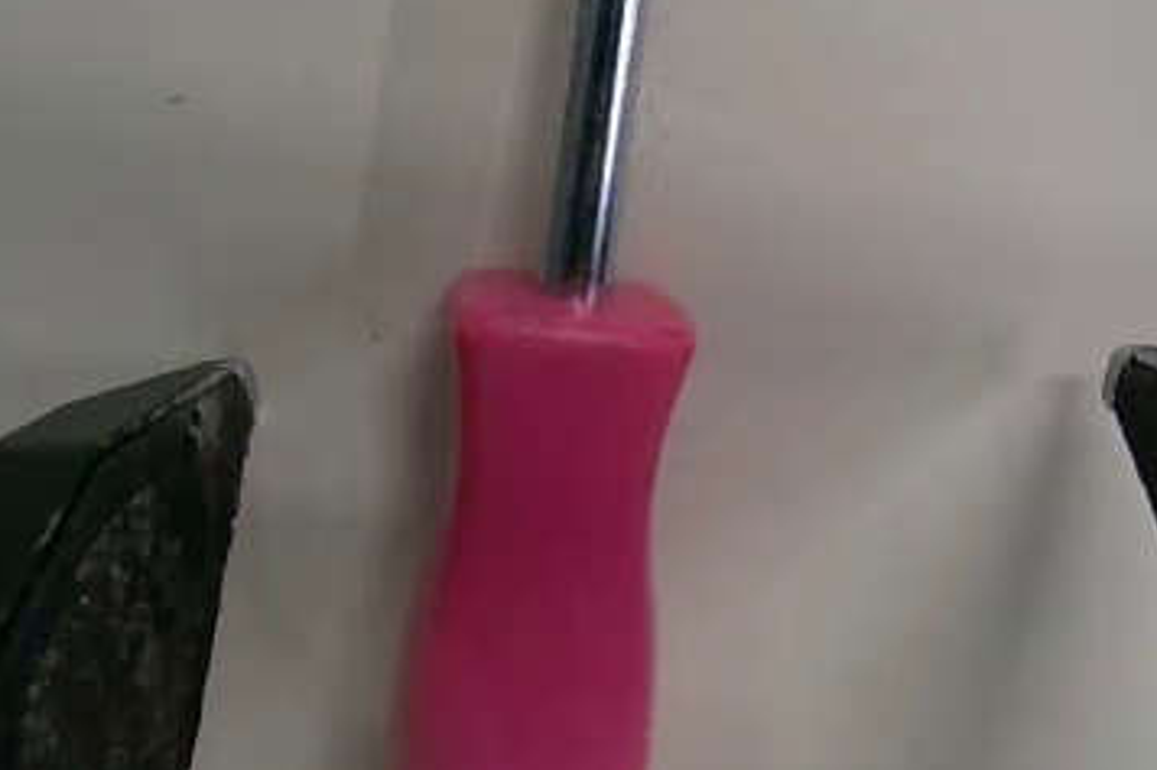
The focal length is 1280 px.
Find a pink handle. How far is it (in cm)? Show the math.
Pixel: (534, 641)
Edges: (414, 657), (647, 682)
Apparent size = sqrt((647 - 414)^2 + (682 - 657)^2) = 234 px
Actual size ≈ 1.9 cm
Depth = focal length * actual size / apparent size = 1280 * 1.9 / 234 = 10.4 cm
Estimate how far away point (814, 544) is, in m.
0.11
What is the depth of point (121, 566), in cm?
7.3
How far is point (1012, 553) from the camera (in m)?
0.11
